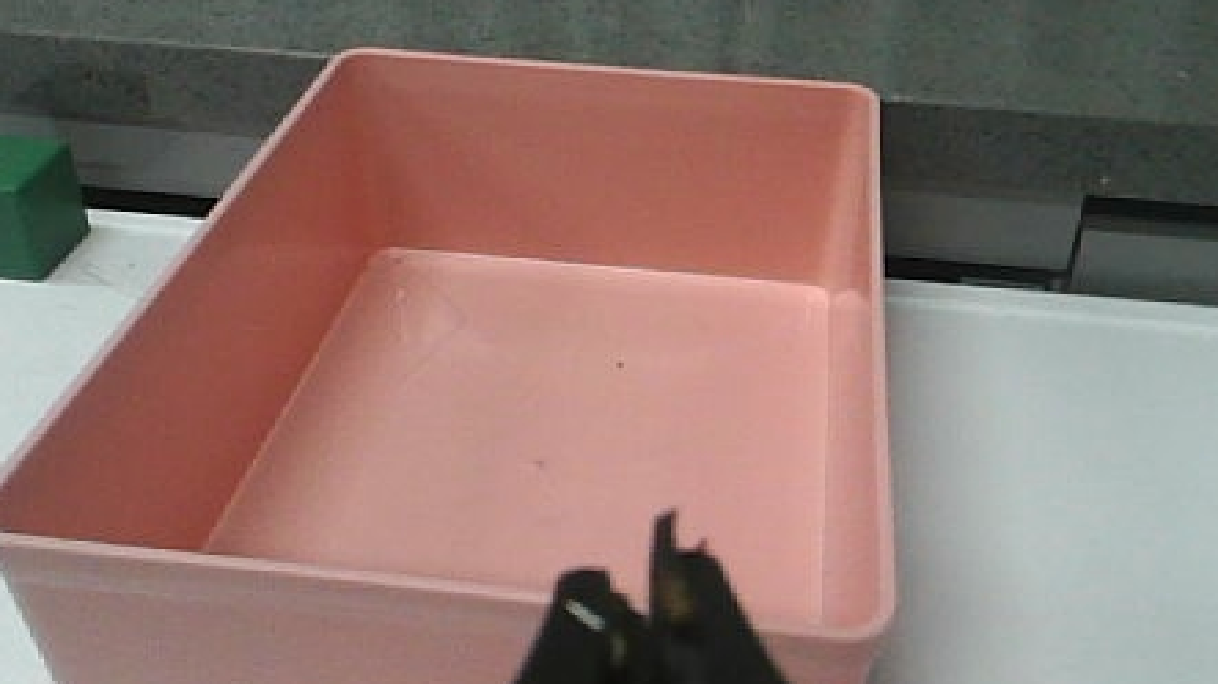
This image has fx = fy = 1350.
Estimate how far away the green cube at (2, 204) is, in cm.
63.2
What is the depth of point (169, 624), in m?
0.355
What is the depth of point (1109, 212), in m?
0.621
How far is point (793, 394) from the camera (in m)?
0.558
